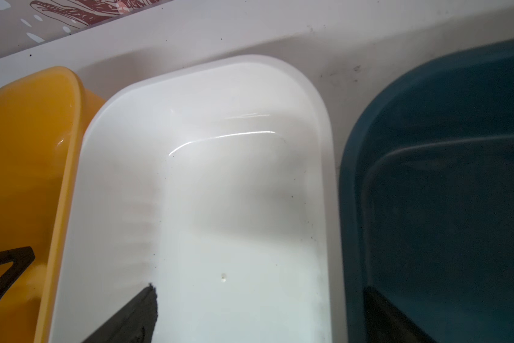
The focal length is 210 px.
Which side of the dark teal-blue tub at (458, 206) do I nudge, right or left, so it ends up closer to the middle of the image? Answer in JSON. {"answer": "right"}
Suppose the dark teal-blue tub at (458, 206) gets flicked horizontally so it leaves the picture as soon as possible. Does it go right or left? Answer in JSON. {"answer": "right"}
